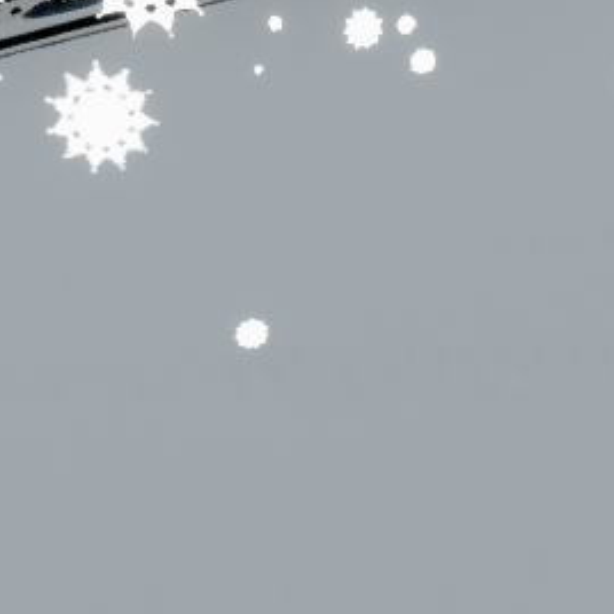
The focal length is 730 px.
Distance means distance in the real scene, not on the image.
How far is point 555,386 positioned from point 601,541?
0.88m

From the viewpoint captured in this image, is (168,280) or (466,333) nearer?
(466,333)

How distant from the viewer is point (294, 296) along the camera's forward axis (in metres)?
4.65

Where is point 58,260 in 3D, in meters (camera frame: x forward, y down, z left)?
(6.04, -0.39, 2.10)

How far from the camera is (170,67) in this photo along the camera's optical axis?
34.1 feet

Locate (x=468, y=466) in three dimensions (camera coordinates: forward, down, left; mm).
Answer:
(3195, 694, -687)

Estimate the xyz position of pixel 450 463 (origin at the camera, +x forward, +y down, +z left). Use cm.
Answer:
(324, 69, -62)

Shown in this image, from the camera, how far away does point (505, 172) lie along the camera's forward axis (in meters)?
5.30

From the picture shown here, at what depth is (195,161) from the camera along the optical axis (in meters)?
7.09

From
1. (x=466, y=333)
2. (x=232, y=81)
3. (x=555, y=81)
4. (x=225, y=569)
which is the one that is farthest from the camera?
(x=232, y=81)

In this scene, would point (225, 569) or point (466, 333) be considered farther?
point (466, 333)

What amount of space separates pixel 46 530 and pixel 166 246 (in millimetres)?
2733

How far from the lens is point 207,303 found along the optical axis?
4.84m

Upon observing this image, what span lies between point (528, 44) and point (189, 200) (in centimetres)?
362

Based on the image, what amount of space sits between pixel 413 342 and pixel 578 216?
1434mm

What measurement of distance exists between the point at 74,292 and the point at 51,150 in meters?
3.87

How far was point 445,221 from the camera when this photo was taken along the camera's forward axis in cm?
494

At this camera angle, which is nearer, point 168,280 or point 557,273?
point 557,273

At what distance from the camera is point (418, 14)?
9172 mm

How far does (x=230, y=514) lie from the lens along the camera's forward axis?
3.27m

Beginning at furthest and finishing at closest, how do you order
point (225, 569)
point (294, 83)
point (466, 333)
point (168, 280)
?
point (294, 83)
point (168, 280)
point (466, 333)
point (225, 569)

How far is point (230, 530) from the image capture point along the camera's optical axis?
319 cm

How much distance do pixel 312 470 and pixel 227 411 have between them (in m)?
0.71
